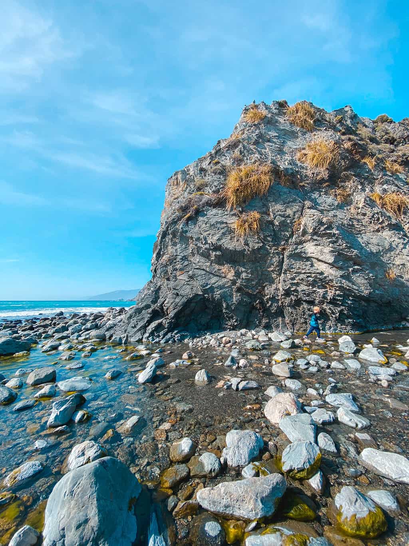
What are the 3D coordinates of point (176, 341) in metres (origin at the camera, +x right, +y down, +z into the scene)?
(-1.40, 3.46, 10.67)

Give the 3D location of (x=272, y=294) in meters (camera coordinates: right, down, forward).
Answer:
(3.62, 1.15, 11.16)

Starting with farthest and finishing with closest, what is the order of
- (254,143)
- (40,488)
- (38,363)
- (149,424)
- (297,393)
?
1. (254,143)
2. (38,363)
3. (297,393)
4. (149,424)
5. (40,488)

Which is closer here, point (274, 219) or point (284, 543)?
point (284, 543)

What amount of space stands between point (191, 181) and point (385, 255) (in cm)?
1162

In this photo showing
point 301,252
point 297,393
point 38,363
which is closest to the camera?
point 297,393

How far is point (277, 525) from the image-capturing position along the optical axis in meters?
2.11

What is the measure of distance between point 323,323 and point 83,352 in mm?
11644

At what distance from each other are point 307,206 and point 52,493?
1235 centimetres

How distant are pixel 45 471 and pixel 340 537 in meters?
3.76

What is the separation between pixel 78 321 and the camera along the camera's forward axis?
18969 millimetres

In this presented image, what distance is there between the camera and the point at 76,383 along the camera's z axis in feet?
19.3

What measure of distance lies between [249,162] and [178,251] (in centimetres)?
669

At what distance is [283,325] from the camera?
11.3 m

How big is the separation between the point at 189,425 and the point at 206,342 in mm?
5970

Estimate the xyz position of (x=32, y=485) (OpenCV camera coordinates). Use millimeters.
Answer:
(-2294, 2838, 2820)

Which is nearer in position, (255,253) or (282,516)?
(282,516)

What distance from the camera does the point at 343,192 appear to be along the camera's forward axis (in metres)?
11.1

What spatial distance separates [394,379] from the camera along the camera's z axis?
17.8 ft

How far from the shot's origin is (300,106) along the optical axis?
14398 millimetres

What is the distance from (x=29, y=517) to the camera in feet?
7.88

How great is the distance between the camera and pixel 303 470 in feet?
8.85

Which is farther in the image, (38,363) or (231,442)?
(38,363)
